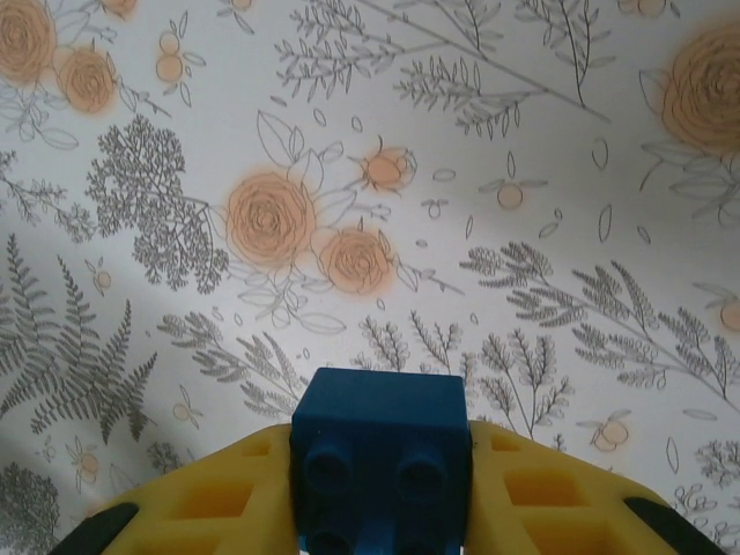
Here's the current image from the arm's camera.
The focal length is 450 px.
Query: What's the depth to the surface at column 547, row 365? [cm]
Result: Approximately 17.5 centimeters.
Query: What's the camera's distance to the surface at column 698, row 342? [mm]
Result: That's 161 millimeters.
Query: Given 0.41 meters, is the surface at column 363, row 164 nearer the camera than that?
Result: yes
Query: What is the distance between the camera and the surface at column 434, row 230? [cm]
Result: That's 17.7 centimeters.
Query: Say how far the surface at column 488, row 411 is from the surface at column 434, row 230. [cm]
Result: Looks like 7.6 centimeters.
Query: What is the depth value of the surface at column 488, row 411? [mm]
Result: Approximately 182 millimeters.
